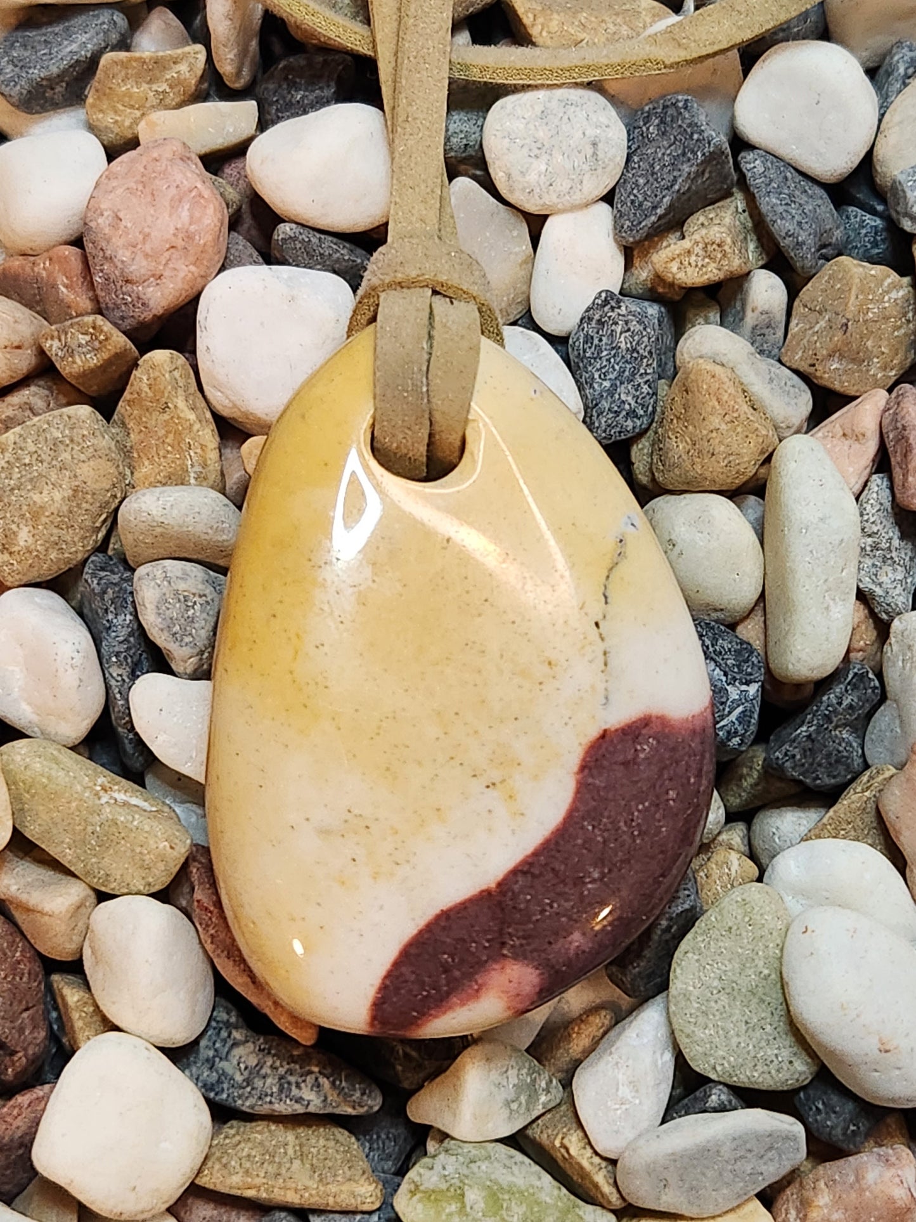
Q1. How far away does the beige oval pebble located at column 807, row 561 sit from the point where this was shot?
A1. 12.6 cm

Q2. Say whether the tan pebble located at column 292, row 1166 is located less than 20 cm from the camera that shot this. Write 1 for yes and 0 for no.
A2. 1

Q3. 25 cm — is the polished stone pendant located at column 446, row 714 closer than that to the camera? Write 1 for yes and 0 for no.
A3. 1

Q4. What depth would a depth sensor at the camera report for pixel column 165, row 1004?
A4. 12.2 cm

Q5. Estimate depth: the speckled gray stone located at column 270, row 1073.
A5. 12.4 cm

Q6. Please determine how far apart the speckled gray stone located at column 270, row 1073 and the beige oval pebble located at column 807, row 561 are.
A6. 4.9 cm

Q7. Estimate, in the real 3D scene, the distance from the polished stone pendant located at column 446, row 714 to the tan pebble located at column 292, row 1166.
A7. 3.2 cm

